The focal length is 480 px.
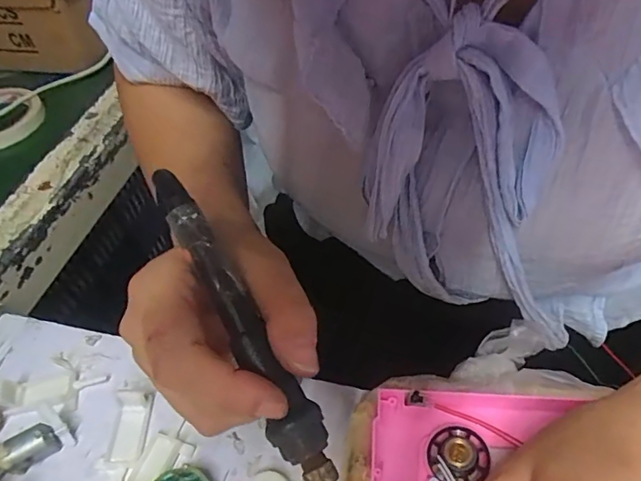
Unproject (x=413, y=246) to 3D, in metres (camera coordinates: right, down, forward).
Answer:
(0.051, 0.004, 0.263)

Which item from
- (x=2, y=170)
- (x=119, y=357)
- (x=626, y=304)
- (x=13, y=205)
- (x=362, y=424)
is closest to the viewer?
(x=362, y=424)

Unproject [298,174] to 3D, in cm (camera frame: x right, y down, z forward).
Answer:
(-1.2, -3.8, 28.7)

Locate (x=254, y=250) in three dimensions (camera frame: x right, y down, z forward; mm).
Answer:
(-31, 5, 228)

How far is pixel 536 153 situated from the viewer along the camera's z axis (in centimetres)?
21.9

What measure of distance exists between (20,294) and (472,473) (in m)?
0.34

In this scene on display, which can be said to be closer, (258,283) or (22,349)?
(258,283)

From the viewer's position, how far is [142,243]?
858 millimetres

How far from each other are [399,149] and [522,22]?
6.6 cm

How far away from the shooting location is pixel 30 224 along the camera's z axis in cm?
38.1

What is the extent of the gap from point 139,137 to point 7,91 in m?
0.26

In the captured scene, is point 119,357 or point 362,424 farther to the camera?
point 119,357

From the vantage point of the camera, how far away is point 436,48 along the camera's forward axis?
197mm

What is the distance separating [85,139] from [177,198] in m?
0.29

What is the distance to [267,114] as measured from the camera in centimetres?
29.1

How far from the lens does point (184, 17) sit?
0.30 m

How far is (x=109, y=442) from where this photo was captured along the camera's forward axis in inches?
10.59

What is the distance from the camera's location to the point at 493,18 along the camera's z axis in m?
0.19

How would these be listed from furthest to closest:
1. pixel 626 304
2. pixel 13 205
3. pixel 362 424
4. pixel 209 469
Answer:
pixel 13 205 → pixel 626 304 → pixel 209 469 → pixel 362 424

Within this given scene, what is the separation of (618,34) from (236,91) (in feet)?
0.81

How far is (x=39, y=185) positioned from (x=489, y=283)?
0.36 m

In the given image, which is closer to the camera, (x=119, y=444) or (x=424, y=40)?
(x=424, y=40)

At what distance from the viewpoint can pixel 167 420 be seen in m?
0.28
